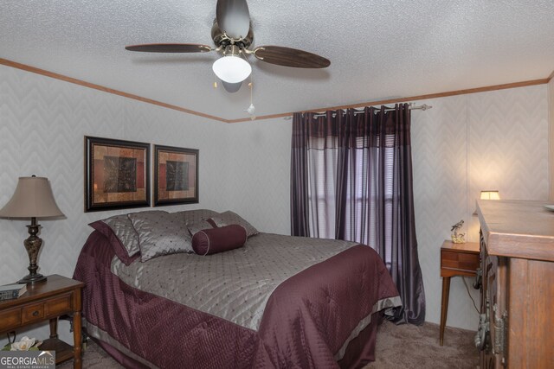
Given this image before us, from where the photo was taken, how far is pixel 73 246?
2848 mm

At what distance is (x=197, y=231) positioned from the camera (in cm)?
294

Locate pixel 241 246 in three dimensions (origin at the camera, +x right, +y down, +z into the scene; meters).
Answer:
(-0.32, 0.58, 2.94)

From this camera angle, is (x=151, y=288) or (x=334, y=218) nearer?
(x=151, y=288)

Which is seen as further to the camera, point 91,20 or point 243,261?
point 243,261

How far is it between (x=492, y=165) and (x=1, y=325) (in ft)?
13.5

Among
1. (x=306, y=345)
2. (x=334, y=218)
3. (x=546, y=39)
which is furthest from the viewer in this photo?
(x=334, y=218)

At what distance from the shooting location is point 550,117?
9.21 ft

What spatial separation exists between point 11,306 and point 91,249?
0.79 meters

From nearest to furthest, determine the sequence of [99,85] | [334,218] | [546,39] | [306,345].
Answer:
[306,345]
[546,39]
[99,85]
[334,218]

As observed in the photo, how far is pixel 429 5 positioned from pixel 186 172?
3076 millimetres

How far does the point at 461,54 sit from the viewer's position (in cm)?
230

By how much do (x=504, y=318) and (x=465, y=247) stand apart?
2734 mm

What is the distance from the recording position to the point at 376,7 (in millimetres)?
1708

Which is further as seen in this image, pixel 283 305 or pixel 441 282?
pixel 441 282

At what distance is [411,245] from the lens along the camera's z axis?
130 inches

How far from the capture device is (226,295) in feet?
6.15

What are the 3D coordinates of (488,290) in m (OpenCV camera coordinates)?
(0.65, 0.32, 0.97)

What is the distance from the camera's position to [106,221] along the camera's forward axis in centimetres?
279

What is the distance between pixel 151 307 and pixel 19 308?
821 millimetres

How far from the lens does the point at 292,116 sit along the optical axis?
13.6 ft

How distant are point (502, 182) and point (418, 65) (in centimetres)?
149

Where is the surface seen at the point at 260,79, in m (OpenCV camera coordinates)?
(-0.15, -0.95, 2.88)
